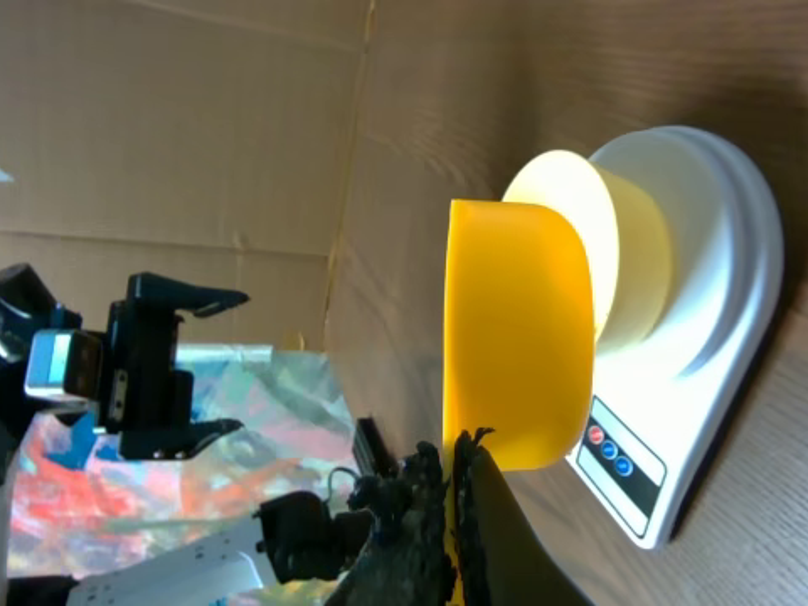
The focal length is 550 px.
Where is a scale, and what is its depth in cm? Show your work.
Position in the image: (667, 379)
Endpoints: (660, 544), (692, 127)
Size in pixels = √((692 − 660)² + (544 − 127)²) = 418 px
True size ≈ 22.4 cm
Depth = focal length × true size / size in pixels = 550 × 22.4 / 418 = 29.5 cm
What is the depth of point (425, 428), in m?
0.634
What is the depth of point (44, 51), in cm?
81.6
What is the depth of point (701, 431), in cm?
27.0
